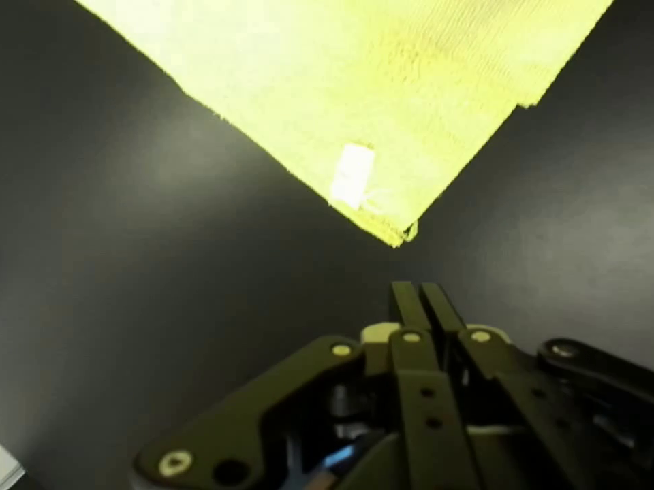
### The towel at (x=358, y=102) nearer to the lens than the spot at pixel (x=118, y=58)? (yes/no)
yes

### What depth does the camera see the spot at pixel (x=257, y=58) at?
272 mm

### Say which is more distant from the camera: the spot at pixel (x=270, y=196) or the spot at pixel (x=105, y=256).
the spot at pixel (x=105, y=256)

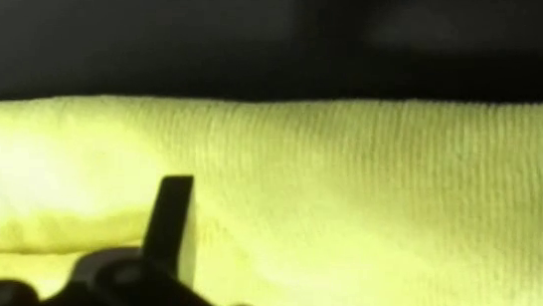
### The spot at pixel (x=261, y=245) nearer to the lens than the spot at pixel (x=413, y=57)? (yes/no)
no

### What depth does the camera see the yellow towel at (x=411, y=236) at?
179 mm

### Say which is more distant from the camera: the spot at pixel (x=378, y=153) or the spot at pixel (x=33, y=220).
the spot at pixel (x=33, y=220)

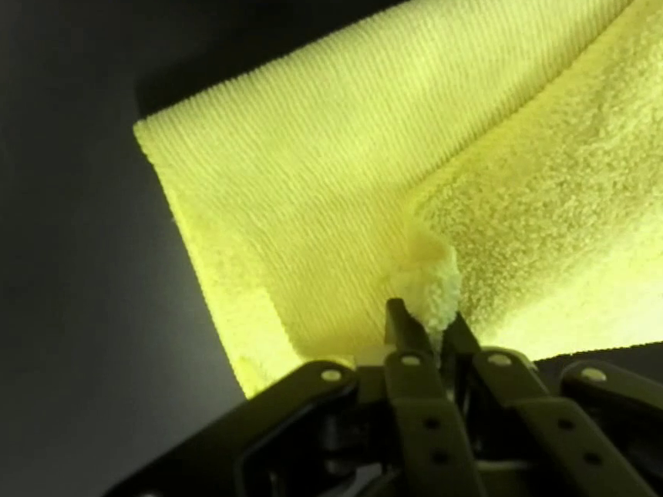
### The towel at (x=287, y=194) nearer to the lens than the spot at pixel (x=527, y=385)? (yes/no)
no

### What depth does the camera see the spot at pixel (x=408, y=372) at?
122 mm

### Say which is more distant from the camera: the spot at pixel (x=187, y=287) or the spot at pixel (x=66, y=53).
the spot at pixel (x=187, y=287)

